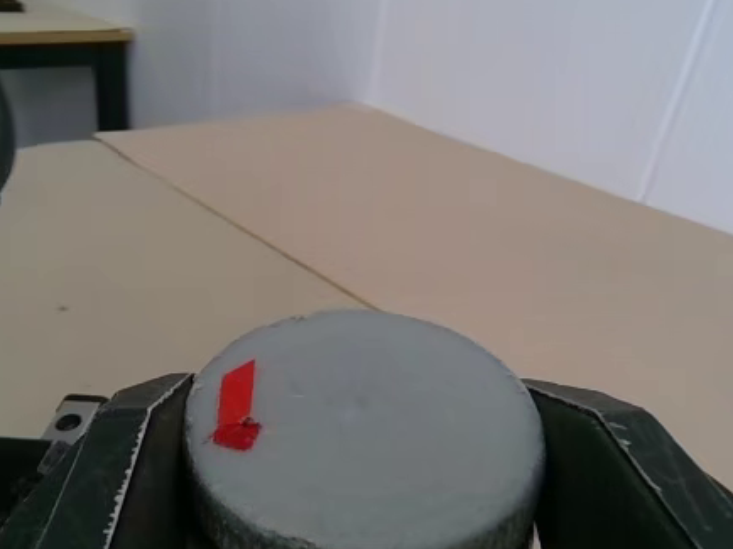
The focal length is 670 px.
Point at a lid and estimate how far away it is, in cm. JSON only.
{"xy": [363, 429], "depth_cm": 8.3}
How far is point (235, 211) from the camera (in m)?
0.569
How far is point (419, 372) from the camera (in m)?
0.092
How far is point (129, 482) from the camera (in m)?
0.067
